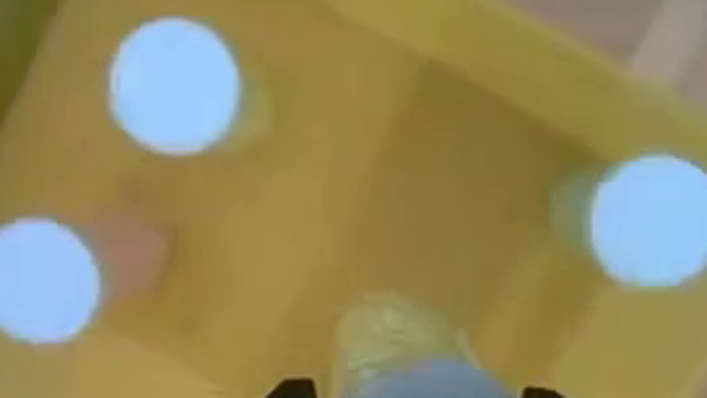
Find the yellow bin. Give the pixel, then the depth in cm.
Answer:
(375, 159), 23.0 cm

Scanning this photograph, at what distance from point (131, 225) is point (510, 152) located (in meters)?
0.102

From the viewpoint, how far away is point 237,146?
9.05 inches

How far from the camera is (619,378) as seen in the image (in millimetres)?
228

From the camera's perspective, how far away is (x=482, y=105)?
0.750ft

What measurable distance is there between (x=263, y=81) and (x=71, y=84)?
5.3cm

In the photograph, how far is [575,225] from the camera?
218 mm

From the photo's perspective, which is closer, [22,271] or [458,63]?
[22,271]

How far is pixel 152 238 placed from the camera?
22.1 centimetres

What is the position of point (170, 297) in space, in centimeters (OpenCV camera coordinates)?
(-5.1, 2.8, 23.4)

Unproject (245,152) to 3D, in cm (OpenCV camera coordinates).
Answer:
(-2.9, -1.2, 23.1)

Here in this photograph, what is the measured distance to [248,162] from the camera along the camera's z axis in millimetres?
231

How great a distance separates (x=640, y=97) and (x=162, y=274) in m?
0.137

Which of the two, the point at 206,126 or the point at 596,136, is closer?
the point at 206,126

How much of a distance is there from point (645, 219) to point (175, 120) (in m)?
0.094

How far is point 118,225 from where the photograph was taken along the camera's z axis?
0.692 feet

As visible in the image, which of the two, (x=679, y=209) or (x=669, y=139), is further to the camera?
(x=669, y=139)

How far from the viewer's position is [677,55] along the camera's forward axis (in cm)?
22.6
